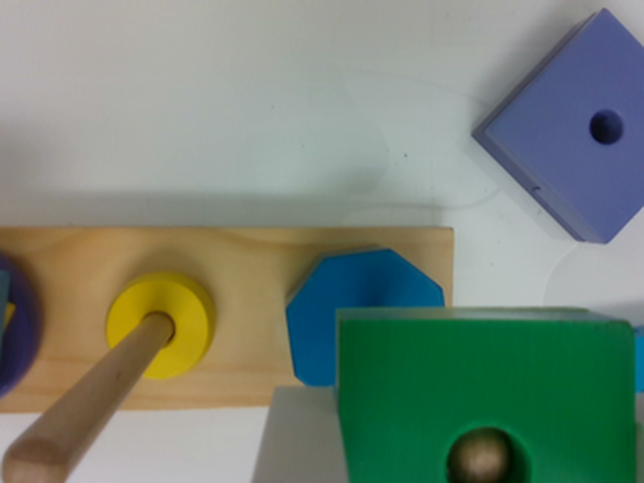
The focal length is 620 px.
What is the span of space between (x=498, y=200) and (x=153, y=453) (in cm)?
21.8

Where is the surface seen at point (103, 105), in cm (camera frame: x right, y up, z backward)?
(-10.7, 6.6, -30.4)

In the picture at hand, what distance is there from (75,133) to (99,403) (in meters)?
0.186

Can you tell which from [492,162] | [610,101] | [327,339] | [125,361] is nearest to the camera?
[125,361]

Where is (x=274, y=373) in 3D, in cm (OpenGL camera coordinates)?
(-2.4, -6.4, -29.9)

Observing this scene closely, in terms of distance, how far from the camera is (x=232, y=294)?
11.58 inches

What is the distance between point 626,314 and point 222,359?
21.2 cm

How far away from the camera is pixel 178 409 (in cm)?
29.6

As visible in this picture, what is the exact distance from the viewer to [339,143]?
31.3cm

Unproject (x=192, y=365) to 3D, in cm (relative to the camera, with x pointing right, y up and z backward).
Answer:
(-5.8, -5.6, -27.6)

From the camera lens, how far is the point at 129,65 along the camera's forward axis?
303mm

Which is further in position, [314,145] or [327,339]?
[314,145]

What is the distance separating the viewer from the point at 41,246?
0.939 ft

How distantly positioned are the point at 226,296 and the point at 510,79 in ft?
0.591

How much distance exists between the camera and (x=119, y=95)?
0.998 ft

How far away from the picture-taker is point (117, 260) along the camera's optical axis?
289 mm

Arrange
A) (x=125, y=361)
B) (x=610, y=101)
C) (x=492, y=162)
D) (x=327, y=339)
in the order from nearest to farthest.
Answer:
1. (x=125, y=361)
2. (x=327, y=339)
3. (x=610, y=101)
4. (x=492, y=162)

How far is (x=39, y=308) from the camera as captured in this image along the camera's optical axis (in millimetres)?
286

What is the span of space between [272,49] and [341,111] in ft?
0.149

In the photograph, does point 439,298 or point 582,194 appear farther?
point 582,194

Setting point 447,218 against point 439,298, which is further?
point 447,218

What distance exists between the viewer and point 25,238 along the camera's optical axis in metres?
0.285

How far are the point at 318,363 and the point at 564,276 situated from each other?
0.476 feet
